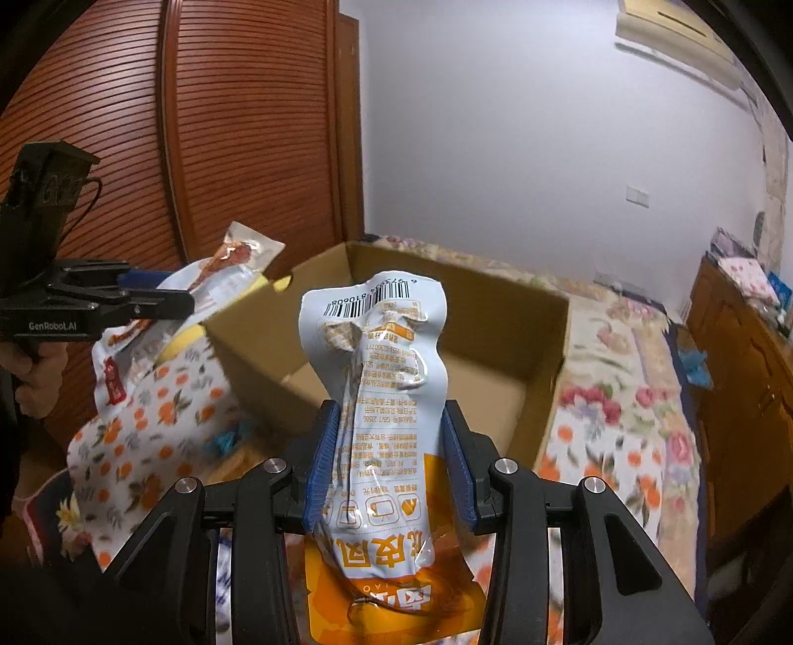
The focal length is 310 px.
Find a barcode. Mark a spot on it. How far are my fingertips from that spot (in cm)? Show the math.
Where the fingertips would meet: pixel (390, 413), depth ≈ 12.9 cm
Barcode: pixel (348, 307), depth ≈ 13.3 cm
Forward = object depth − fingertip depth = 13.3 − 12.9 = 0.4 cm
Right of the fingertips ≈ -1.9 cm
Down from the fingertips ≈ -4.6 cm
Straight-line distance = √(forward² + right² + down²) = √(0.4² + (-1.9)² + (-4.6)²) = 5.0 cm
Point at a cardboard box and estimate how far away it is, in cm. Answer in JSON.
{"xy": [502, 346], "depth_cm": 35.4}
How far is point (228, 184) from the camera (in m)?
0.77
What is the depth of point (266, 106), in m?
0.75
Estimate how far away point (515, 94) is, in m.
1.31
